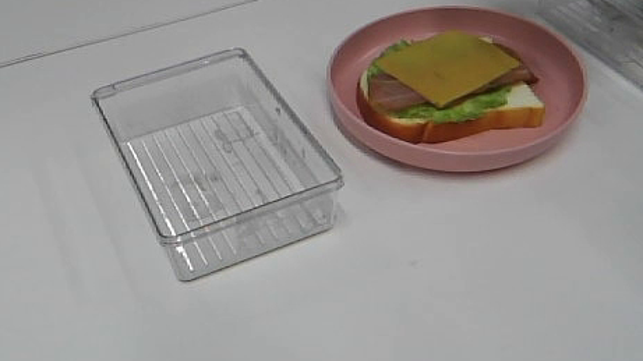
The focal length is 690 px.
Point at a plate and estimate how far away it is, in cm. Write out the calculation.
Position in the image: (490, 149)
Edges: (328, 89), (586, 89)
Span in pixels = 586 - 328 = 258 px
Physical span ≈ 20.5 cm
Depth = focal length · physical span / span in pixels = 690 · 20.5 / 258 = 54.8 cm
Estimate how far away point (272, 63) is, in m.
0.649
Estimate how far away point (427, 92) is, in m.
0.550
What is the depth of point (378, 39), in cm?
63.2
